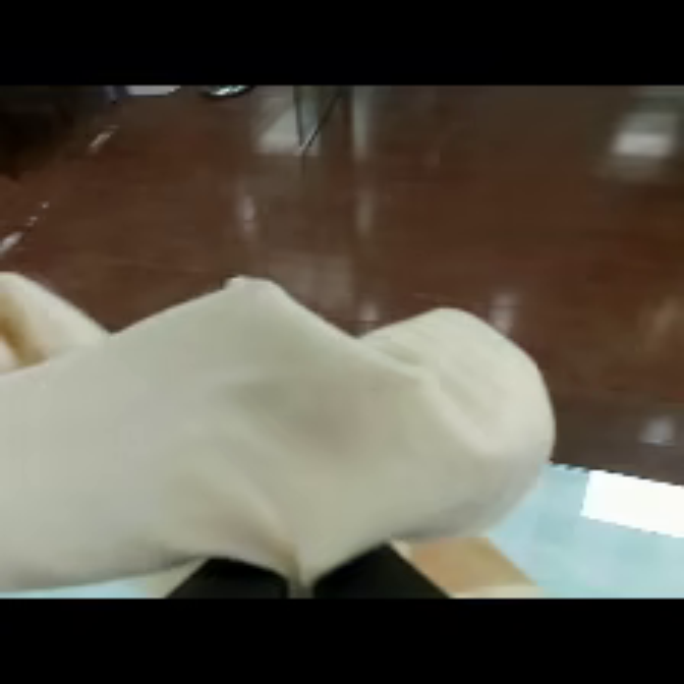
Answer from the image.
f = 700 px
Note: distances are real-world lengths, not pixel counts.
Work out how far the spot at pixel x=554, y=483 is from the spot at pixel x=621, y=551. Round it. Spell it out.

nine centimetres

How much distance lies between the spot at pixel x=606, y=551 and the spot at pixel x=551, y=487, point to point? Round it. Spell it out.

eight centimetres

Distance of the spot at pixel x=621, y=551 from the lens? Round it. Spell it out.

sixty-eight centimetres

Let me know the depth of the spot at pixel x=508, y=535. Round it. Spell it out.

seventy centimetres

